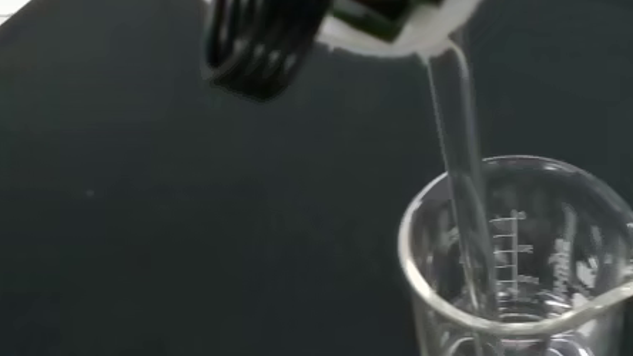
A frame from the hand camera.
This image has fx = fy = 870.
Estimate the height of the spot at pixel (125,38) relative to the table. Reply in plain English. It's 0.0 cm up.
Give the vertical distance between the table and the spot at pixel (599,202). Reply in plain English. It's 8.8 cm up.
